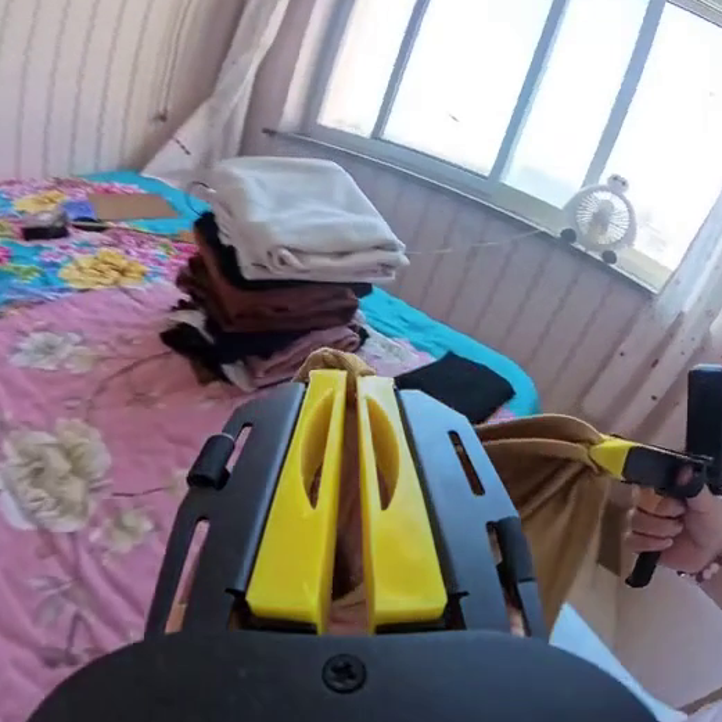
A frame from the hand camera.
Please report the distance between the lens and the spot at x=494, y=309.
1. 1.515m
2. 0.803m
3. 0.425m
1

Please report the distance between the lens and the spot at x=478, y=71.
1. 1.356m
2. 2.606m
1

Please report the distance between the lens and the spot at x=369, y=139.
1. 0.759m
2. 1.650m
2

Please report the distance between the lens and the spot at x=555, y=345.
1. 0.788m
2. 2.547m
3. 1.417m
3

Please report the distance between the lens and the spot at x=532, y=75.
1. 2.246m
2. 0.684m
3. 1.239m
3

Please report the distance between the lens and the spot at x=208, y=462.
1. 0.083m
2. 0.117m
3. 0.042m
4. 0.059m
1

